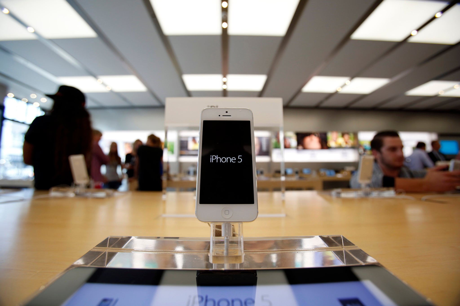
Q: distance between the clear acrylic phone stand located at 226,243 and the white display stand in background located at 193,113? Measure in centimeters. 29.6 centimeters
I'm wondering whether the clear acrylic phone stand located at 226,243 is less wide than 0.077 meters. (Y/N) Y
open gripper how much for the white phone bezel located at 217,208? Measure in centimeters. 6.1 centimeters
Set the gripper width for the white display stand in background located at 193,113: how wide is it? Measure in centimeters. 23.7 centimeters
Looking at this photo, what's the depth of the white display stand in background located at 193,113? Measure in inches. 18.8 inches
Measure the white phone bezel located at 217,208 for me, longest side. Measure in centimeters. 11.8 centimeters
